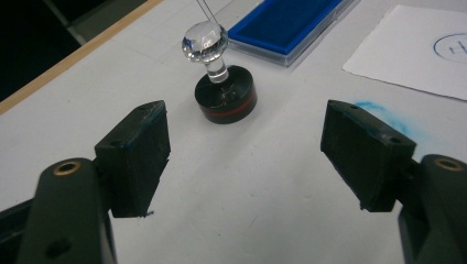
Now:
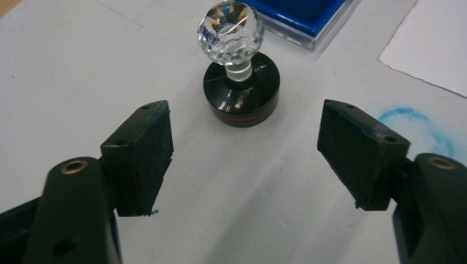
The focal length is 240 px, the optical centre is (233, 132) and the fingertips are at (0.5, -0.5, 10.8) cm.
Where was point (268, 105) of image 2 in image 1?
[243, 100]
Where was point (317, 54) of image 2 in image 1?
[292, 69]
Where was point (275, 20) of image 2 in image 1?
[256, 46]
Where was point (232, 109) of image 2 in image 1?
[215, 105]
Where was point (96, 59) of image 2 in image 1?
[125, 86]
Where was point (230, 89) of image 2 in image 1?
[214, 91]
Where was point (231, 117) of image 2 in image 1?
[215, 112]
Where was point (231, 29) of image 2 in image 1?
[204, 37]
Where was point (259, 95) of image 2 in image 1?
[235, 93]
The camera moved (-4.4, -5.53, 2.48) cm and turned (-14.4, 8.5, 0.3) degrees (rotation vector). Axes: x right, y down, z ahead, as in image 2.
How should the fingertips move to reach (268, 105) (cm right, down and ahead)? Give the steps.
Same point in image 1: (243, 100)
Lens distortion: small
Corrected for the turn = (243, 100) rotated by (14.4, -8.5, -0.3) degrees = (206, 35)
Shift in y = 35 - 105 = -70 px
Pixels from centre = 35 - 132 = -97 px
Depth = (focal length * move down - pixels from centre * move ahead) / shift = (240 * (-5.53) - (-97) * 2.48) / (-70) = (-1327.2 - (-240.56)) / (-70) = -1086.64 / (-70) = 15.5 cm
Right of the camera = (x - centre x) * depth / focal length = (268 - 233) * 15.5 / 240 = 2.3 cm
Down from the camera = (y - centre y) * depth / focal length = (105 - 132) * 15.5 / 240 = -1.7 cm
Offset = (right, down, depth) - fingertips = (2.3, -1.7, 15.5) - (0.5, -0.5, 10.8) = (1.8, -1.2, 4.7) cm
Between the fingers? no
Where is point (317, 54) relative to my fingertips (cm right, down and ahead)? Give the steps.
Same point in image 1: (292, 69)
Lens distortion: small
Corrected for the turn = (292, 69) rotated by (14.4, -8.5, -0.3) degrees = (259, 1)
Shift in x = 259 - 317 = -58 px
Pixels from centre = 259 - 233 = 26 px
Depth = (focal length * move right - pixels from centre * move ahead) / shift = (240 * (-4.4) - 26 * 2.48) / (-58) = (-1056 - 64.48) / (-58) = -1120.48 / (-58) = 19.3 cm
Right of the camera = (x - centre x) * depth / focal length = (317 - 233) * 19.3 / 240 = 6.8 cm
Down from the camera = (y - centre y) * depth / focal length = (54 - 132) * 19.3 / 240 = -6.3 cm
Offset = (right, down, depth) - fingertips = (6.8, -6.3, 19.3) - (0.5, -0.5, 10.8) = (6.3, -5.8, 8.5) cm
Between the fingers? no
